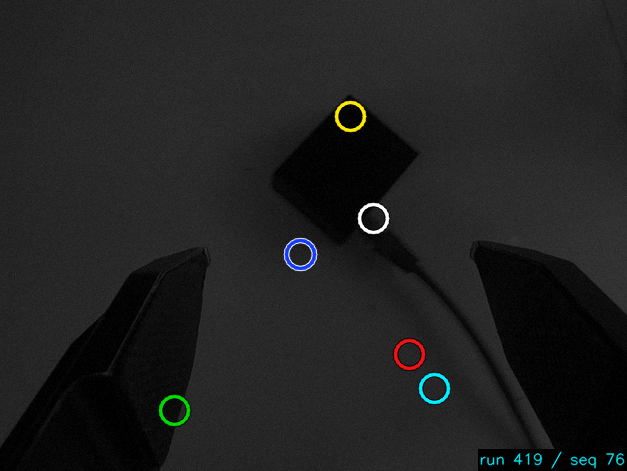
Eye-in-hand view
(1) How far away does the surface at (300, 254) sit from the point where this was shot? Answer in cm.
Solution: 18.3 cm
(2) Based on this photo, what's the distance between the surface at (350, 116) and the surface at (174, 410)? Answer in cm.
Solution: 14.9 cm
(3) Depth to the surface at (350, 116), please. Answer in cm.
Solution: 18.4 cm
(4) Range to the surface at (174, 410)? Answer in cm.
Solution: 7.5 cm
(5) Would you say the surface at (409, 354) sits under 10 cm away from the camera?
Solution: no
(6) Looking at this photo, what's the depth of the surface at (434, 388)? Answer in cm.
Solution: 17.3 cm
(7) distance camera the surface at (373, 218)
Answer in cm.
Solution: 18.8 cm
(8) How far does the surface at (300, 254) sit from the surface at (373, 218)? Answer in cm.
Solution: 4.0 cm
